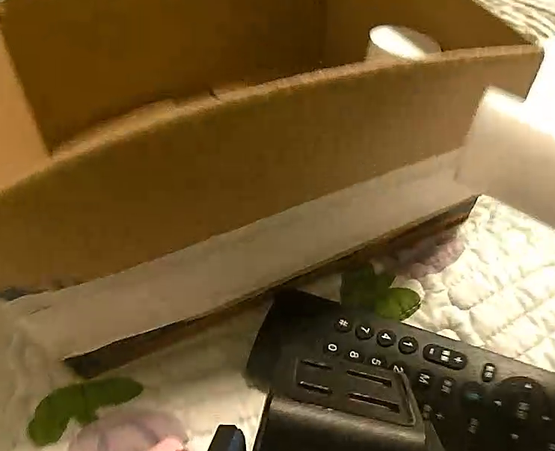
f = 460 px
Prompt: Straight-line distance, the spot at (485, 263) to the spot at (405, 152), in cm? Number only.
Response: 8.2

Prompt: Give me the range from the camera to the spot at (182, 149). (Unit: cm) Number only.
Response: 12.0

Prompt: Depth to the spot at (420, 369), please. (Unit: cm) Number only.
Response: 16.7

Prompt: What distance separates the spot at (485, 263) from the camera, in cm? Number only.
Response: 20.3

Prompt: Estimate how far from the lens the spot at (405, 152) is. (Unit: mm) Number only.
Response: 160

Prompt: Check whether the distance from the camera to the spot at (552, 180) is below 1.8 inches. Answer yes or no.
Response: no

